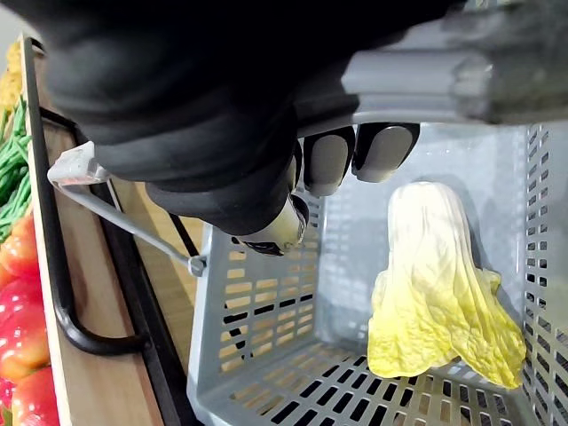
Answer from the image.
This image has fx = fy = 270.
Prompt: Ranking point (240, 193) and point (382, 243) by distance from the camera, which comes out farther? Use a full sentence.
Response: Depth comparison of point (240, 193) and point (382, 243): the farther is point (382, 243).

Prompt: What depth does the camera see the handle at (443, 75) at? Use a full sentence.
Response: From the viewpoint of this photo, the handle at (443, 75) is 2.3in away.

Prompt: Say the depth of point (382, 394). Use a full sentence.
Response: Point (382, 394) sits 8.9in from the camera.

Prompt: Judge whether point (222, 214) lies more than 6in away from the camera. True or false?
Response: False

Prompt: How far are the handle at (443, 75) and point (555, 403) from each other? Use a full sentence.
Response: The segment joining the handle at (443, 75) and point (555, 403) has a length of 9.5in.

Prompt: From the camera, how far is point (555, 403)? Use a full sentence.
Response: From where the picture was taken, point (555, 403) is about 6.7in away.

